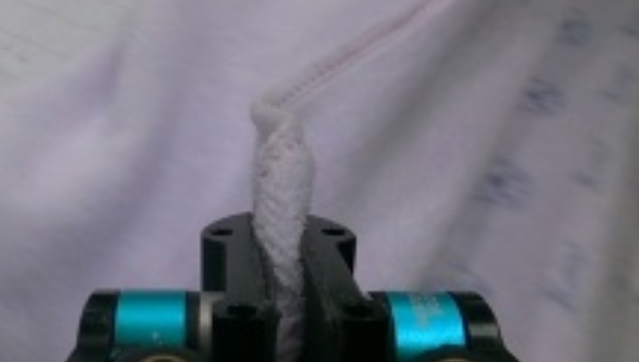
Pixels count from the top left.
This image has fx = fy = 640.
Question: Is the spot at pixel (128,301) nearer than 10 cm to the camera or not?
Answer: yes

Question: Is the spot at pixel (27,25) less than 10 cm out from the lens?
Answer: no

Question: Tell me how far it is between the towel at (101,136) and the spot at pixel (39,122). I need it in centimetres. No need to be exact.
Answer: 2

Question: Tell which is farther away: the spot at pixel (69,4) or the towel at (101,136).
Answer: spot at pixel (69,4)

